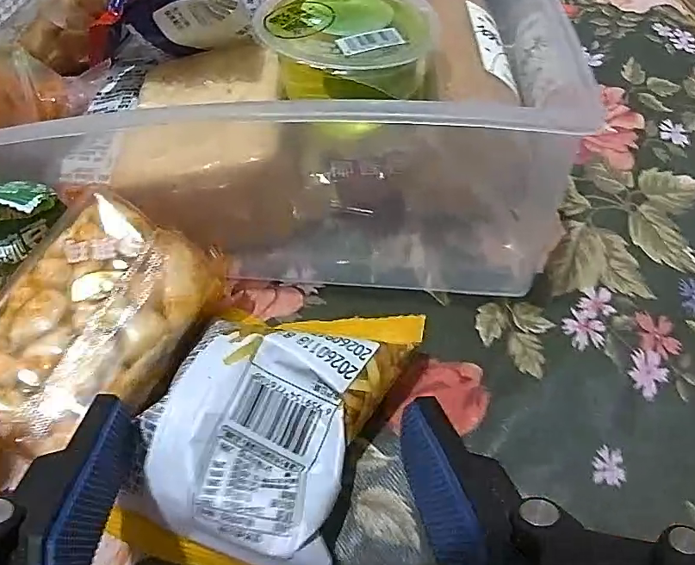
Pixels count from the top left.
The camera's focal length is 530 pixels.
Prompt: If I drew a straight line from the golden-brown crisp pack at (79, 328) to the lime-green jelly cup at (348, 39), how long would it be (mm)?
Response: 107 mm.

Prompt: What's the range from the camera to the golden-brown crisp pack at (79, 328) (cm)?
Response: 12.2 cm.

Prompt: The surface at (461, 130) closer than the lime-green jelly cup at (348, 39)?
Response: Yes.

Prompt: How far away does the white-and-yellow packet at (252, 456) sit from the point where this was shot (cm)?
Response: 10.7 cm.

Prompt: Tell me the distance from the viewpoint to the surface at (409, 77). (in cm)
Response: 14.1 cm.

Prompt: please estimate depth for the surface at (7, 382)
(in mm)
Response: 114 mm.

